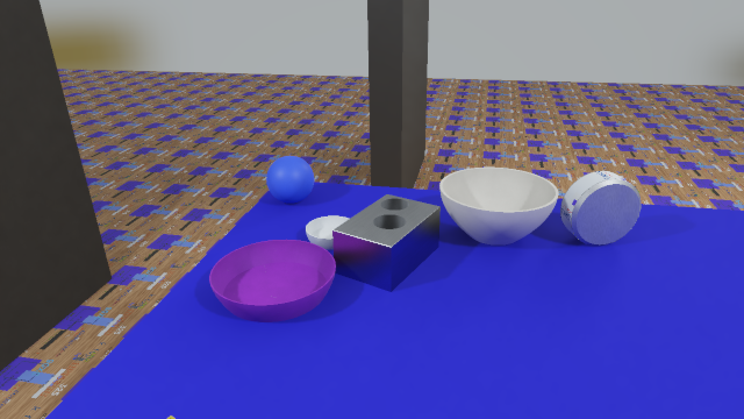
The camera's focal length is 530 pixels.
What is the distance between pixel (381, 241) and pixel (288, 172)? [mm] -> About 232 millimetres
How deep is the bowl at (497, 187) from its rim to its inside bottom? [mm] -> About 60 millimetres
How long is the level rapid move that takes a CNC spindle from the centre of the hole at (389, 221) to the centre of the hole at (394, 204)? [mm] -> About 46 millimetres
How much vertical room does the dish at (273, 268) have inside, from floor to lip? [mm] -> About 24 millimetres
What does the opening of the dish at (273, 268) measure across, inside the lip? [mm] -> About 124 millimetres
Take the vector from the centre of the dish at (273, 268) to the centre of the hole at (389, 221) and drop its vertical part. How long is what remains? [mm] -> About 131 millimetres
